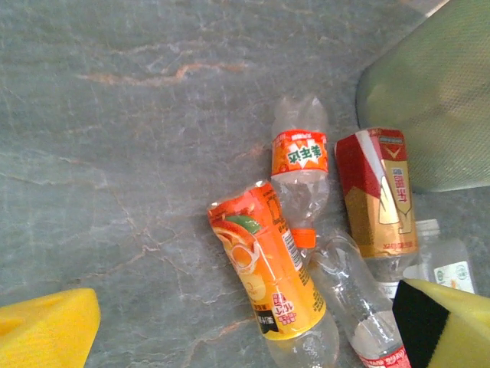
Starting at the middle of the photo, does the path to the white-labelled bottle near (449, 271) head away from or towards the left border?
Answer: away from
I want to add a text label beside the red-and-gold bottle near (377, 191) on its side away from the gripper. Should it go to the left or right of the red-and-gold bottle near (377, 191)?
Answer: right
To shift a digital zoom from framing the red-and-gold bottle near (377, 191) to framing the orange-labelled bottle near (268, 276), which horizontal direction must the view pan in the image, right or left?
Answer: left
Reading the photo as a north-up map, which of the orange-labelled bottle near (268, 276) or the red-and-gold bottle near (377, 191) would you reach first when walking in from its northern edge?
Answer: the red-and-gold bottle
